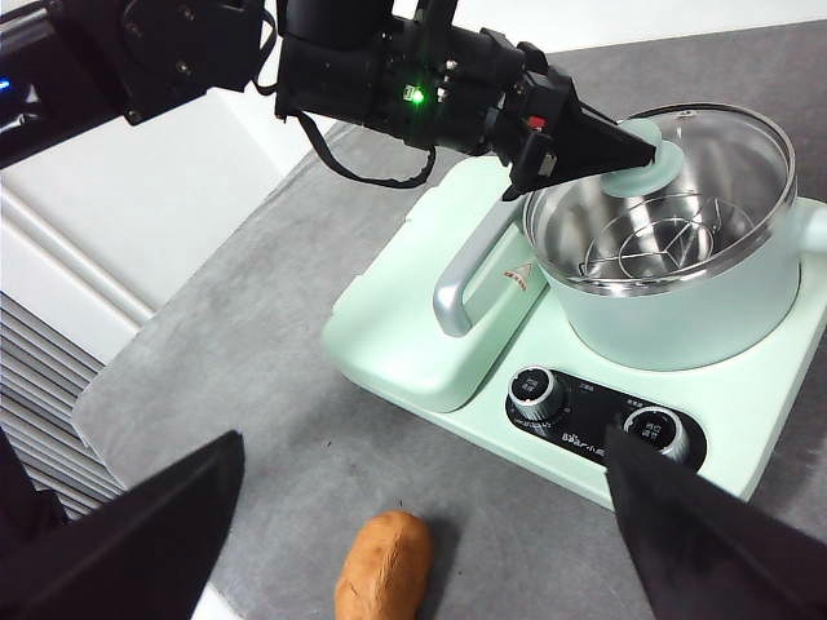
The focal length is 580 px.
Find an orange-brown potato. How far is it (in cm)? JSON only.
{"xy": [384, 563], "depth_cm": 39.5}
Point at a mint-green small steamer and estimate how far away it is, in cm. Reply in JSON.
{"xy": [685, 304], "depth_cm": 32.5}
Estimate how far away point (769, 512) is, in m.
0.350
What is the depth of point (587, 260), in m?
0.388
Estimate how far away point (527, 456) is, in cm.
38.8
